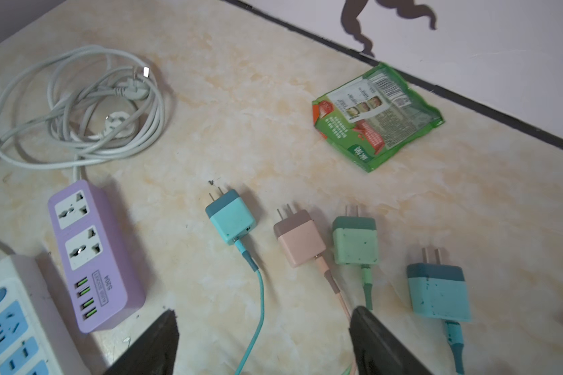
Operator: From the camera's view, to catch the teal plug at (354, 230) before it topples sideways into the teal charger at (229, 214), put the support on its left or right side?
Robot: left
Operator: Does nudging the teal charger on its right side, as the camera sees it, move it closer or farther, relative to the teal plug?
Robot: farther
